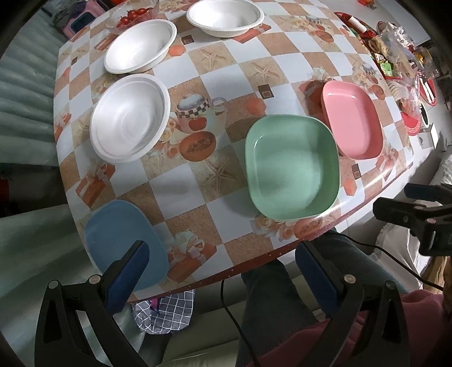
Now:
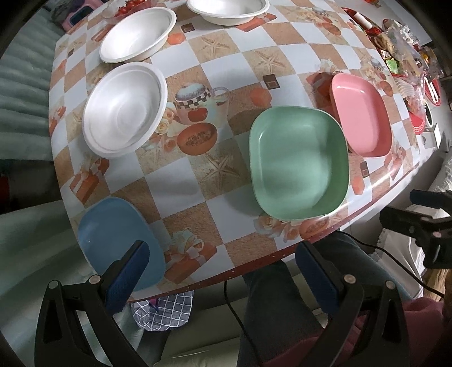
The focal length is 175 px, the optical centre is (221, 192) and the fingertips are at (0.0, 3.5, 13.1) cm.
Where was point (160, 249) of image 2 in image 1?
[163, 250]
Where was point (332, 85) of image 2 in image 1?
[323, 92]
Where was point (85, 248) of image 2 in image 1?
[90, 250]
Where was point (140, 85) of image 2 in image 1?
[144, 96]
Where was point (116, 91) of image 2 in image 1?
[121, 100]
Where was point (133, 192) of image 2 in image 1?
[137, 196]
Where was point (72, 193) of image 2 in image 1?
[78, 197]
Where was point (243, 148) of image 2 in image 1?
[240, 154]
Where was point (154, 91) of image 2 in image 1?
[157, 101]
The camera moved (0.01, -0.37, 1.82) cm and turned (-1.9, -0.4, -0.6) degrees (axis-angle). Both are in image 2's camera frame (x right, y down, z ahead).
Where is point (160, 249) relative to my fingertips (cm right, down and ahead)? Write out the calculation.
Same point in image 1: (163, 250)
Lens distortion: small
Without the rotation = (163, 250) rotated by (1.9, 0.4, 0.6) degrees = (164, 243)
Shift in y = 243 - 249 = -6 px, too small to triangulate
Depth by eye ≈ 20.9 cm
Right of the camera ≈ -8.0 cm
Down from the camera ≈ 7.4 cm
Offset = (right, down, depth) - fingertips = (-8.0, 7.4, 20.9) - (0.0, 3.5, 13.1) = (-8.0, 3.9, 7.8) cm
Between the fingers? no
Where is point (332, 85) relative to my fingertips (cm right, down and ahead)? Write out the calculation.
Same point in image 1: (323, 92)
Lens distortion: too large to triangulate
Depth by eye ≈ 18.1 cm
Right of the camera ≈ 16.4 cm
Down from the camera ≈ -16.0 cm
Offset = (right, down, depth) - fingertips = (16.4, -16.0, 18.1) - (0.0, 3.5, 13.1) = (16.4, -19.5, 5.0) cm
Between the fingers? no
